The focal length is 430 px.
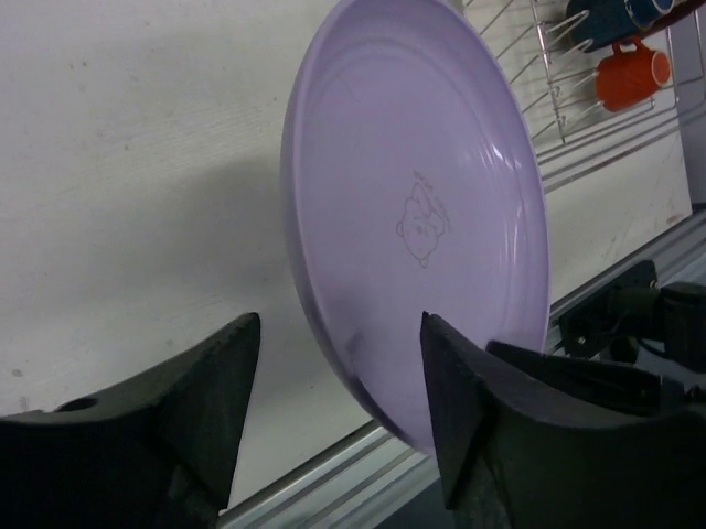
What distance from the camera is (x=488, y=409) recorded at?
0.07 meters

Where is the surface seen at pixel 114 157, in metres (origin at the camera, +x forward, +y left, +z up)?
(0.295, 0.170, 0.077)

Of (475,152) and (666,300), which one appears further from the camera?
(666,300)

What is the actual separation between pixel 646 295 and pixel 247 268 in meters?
0.46

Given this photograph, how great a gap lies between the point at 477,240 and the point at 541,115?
1.089 feet

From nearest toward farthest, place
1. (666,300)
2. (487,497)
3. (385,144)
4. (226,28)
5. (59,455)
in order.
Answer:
(59,455) → (487,497) → (385,144) → (226,28) → (666,300)

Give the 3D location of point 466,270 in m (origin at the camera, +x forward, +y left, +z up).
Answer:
(0.227, -0.056, -0.001)

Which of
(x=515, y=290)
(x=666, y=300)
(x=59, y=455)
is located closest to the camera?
(x=59, y=455)

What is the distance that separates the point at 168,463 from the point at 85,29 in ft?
1.05

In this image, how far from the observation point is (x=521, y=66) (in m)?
0.47

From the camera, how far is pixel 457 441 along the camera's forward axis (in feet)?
0.29

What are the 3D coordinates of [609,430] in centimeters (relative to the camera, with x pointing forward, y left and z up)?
(4.1, -2.4, -1.6)

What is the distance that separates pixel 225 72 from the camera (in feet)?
1.07

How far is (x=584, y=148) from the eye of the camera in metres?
0.53

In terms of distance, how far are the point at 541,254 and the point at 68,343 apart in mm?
312

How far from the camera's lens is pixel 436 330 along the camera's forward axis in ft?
0.39

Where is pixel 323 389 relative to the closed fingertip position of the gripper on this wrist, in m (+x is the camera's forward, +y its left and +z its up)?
(0.233, 0.024, -0.083)

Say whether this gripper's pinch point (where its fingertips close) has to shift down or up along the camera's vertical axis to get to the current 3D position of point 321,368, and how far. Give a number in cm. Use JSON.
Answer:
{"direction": "down", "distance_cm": 6.4}

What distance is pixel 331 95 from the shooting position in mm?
165

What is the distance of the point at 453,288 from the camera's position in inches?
8.65

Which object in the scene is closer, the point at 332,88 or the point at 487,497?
the point at 487,497

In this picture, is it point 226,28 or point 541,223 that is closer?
point 541,223

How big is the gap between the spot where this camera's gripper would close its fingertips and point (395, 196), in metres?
0.08

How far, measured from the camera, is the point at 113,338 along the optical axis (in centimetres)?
30.1

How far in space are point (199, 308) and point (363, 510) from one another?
245mm

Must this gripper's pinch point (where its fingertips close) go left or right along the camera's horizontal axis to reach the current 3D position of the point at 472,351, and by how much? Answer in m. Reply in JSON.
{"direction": "right", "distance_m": 0.035}

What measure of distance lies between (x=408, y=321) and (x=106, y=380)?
0.23m
